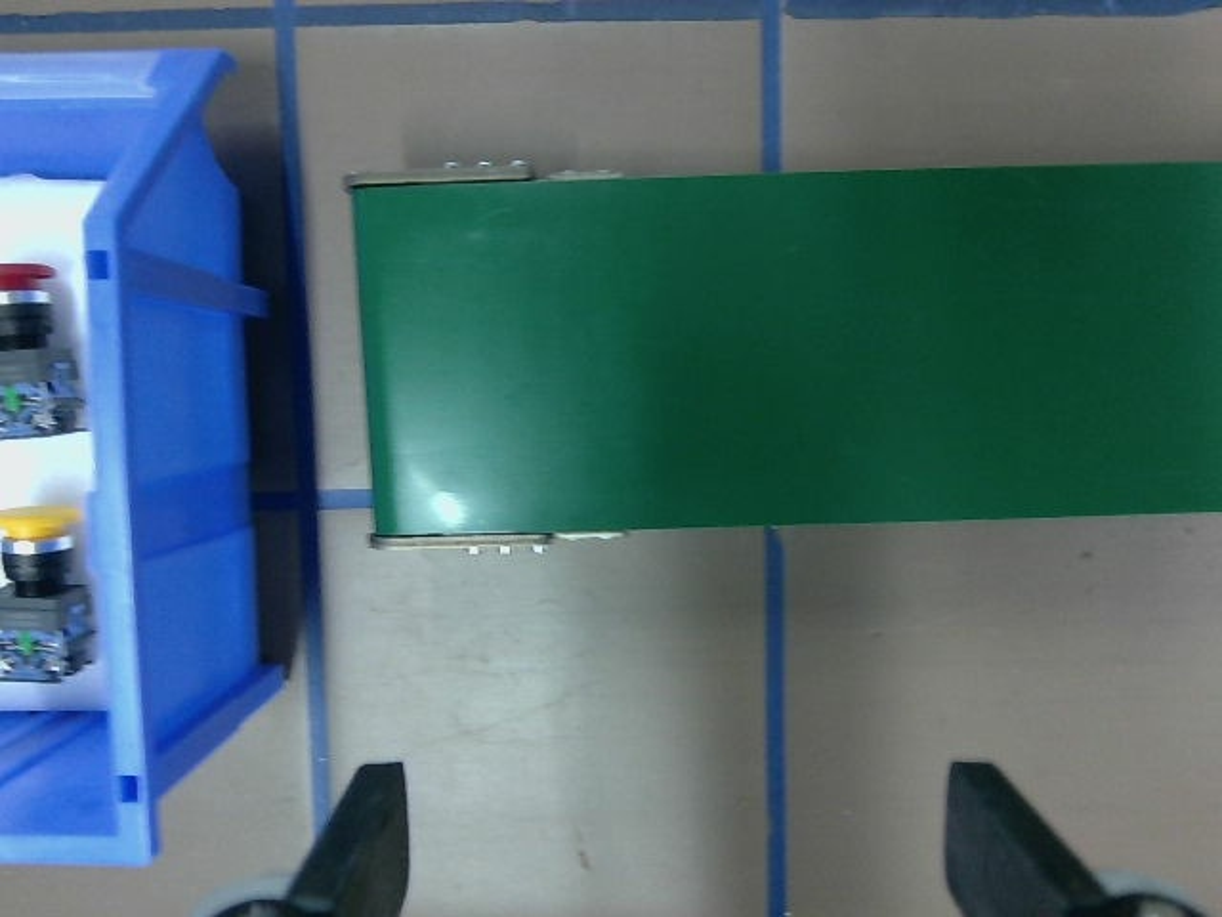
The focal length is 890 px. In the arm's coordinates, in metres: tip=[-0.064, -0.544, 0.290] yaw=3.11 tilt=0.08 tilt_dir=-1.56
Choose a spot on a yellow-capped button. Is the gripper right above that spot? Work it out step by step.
Yellow-capped button: pixel (23, 524)
Where the gripper would land: (647, 555)
Offset right in the picture: about -0.283 m
Offset up in the picture: about 0.027 m
Picture right, in the arm's axes = (cos(yaw), sin(yaw)) = (cos(3.11), sin(3.11)) = (-1.000, 0.032)
Picture up, in the arm's axes = (-sin(yaw), cos(yaw)) = (-0.032, -1.000)
Move = offset right * picture right + offset up * picture up = -0.283 * (-1.000, 0.032) + 0.027 * (-0.032, -1.000) = (0.282, -0.036) m
Target = tip + move = (-0.064, -0.544) + (0.282, -0.036) = (0.218, -0.580) m
Length of the move = sqrt(0.282^2 + (-0.036)^2) = 0.284 m
Lined up (within 0.02 m)? 0.284 >= 0.02, so no
